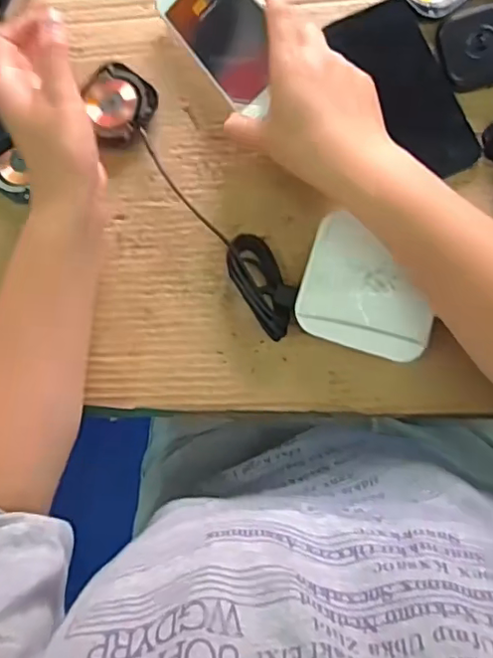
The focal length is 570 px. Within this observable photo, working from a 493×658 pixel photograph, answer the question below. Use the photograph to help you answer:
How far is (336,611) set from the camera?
0.978 ft

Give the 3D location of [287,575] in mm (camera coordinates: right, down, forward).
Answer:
(20, 114, 305)

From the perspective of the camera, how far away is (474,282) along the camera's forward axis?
33.5 cm

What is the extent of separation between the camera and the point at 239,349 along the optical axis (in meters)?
0.415

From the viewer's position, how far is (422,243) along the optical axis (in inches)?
13.44

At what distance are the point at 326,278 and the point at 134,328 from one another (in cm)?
14.5

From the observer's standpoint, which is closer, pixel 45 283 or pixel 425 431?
pixel 45 283

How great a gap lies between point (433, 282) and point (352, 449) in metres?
0.158

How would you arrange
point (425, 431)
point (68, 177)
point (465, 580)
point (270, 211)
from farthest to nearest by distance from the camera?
1. point (425, 431)
2. point (270, 211)
3. point (68, 177)
4. point (465, 580)

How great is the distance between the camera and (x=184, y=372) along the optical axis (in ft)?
1.379

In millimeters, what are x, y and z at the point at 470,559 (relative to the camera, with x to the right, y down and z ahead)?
(112, 109, 312)

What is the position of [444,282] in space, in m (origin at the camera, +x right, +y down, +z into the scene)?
(0.120, -0.033, 0.346)

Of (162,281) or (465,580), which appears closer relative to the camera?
(465,580)

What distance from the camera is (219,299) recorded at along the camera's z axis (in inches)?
16.42

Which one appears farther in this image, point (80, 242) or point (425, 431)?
point (425, 431)

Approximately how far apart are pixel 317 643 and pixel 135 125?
1.118 feet

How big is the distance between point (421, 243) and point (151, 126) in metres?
0.224

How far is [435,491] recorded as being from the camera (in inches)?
14.91

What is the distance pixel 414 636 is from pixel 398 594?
0.069 ft

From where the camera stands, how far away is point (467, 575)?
11.94 inches

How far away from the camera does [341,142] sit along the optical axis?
1.090 feet

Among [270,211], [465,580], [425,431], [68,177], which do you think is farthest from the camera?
[425,431]

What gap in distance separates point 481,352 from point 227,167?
0.220 m
